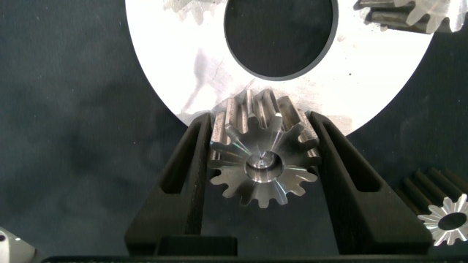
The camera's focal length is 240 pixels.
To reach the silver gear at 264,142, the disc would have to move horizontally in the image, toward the left.
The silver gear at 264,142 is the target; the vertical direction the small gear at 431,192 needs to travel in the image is up.
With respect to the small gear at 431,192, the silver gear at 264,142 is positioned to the left in the frame.
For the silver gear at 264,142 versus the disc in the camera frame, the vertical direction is down.
